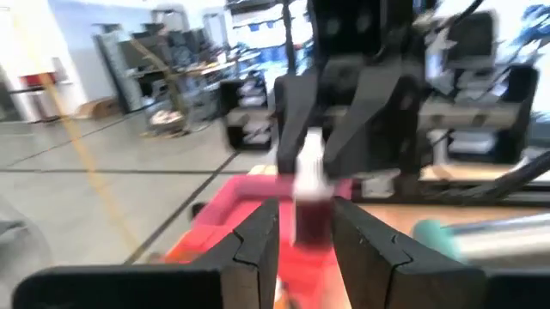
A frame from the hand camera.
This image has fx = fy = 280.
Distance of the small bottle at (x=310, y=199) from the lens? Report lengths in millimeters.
108

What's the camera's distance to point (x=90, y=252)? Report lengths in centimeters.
190

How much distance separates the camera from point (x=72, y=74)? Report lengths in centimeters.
527

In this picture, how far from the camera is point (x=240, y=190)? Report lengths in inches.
24

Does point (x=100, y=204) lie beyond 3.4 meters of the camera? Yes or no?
no

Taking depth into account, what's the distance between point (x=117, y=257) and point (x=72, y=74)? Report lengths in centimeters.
501

